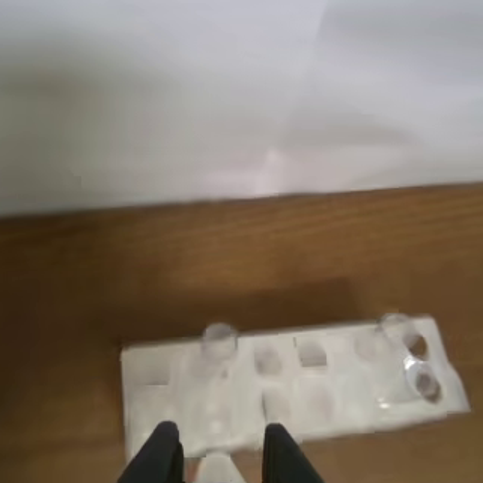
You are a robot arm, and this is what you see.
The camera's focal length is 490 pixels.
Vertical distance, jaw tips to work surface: 233 mm
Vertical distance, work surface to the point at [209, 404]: 89 mm
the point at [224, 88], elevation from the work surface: 121 mm
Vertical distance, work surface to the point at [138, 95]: 118 mm
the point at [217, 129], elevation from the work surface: 86 mm
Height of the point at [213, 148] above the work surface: 66 mm
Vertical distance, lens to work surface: 336 mm
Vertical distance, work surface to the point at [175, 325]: 0 mm
